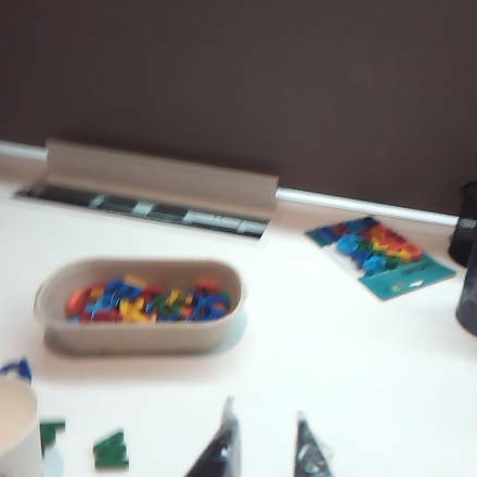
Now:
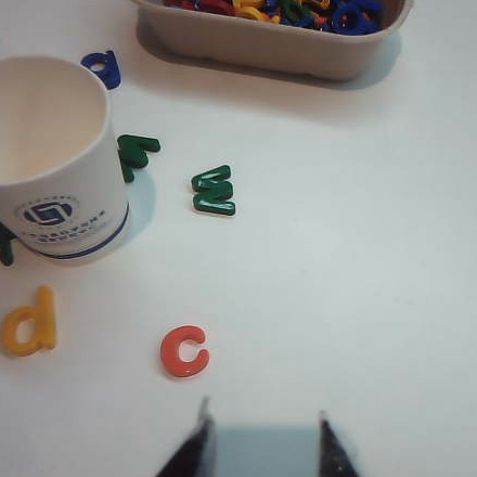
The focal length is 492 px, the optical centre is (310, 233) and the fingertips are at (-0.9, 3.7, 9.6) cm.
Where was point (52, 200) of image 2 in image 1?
out of view
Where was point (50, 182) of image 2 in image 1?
out of view
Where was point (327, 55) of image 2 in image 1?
[193, 337]
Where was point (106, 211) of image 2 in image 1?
out of view
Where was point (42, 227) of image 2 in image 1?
out of view
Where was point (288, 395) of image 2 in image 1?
out of view
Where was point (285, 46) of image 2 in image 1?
[162, 335]
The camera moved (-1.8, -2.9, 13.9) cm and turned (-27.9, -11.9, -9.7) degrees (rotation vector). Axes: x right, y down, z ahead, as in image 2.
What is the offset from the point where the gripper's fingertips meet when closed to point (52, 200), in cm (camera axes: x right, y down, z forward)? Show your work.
Match in image 1: out of view, so can't triangulate
Depth by eye ≈ 20.3 cm
Right of the camera = (x - centre x) × depth / focal length = (52 - 310) × 20.3 / 492 = -10.6 cm
Down from the camera = (y - centre y) × depth / focal length = (200 - 233) × 20.3 / 492 = -1.4 cm
From the fingertips = (right, down, depth) - fingertips = (-10.6, -1.4, 20.3) - (-0.9, 3.7, 9.6) = (-9.7, -5.1, 10.7) cm
Between the fingers? no
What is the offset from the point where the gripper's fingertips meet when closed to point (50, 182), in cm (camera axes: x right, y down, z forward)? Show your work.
Match in image 1: out of view, so can't triangulate
Depth by eye ≈ 19.3 cm
Right of the camera = (x - centre x) × depth / focal length = (50 - 310) × 19.3 / 492 = -10.2 cm
Down from the camera = (y - centre y) × depth / focal length = (182 - 233) × 19.3 / 492 = -2.0 cm
From the fingertips = (right, down, depth) - fingertips = (-10.2, -2.0, 19.3) - (-0.9, 3.7, 9.6) = (-9.3, -5.7, 9.7) cm
Between the fingers? no
